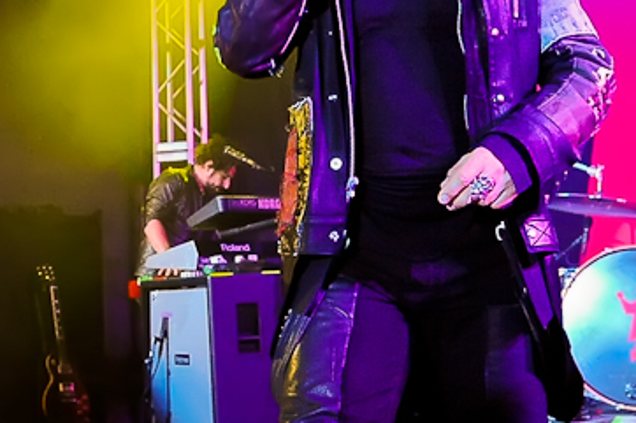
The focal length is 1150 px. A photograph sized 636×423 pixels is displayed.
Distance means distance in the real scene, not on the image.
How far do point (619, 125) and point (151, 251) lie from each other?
12.4 ft

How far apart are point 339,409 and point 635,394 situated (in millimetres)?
4549

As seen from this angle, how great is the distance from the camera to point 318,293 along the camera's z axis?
1827 mm

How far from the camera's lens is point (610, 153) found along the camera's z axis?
8.76 metres

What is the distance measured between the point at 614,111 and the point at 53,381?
15.0 feet

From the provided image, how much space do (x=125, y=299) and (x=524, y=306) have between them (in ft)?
24.5

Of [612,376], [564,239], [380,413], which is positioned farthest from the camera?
[564,239]

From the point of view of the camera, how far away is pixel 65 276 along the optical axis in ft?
28.3

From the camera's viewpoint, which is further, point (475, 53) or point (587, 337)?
point (587, 337)

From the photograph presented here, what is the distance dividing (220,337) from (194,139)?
325 centimetres

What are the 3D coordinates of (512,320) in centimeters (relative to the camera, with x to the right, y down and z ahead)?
(29, 16, 179)

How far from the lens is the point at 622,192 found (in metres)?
8.78

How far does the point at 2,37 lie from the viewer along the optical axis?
8.65m

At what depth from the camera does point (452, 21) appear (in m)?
1.90

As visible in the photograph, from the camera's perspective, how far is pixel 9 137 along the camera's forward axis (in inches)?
341

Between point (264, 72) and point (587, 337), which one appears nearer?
point (264, 72)

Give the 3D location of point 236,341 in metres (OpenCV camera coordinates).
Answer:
(-0.41, 0.65, 5.81)

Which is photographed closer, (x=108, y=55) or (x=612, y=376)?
(x=612, y=376)

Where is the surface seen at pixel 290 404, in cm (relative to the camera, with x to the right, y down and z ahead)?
(-4, 30, 179)

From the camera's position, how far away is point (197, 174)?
24.2ft

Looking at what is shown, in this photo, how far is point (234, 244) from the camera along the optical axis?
6.05 m

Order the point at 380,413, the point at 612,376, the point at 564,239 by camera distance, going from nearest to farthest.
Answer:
the point at 380,413
the point at 612,376
the point at 564,239

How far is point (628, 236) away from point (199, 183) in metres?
3.25
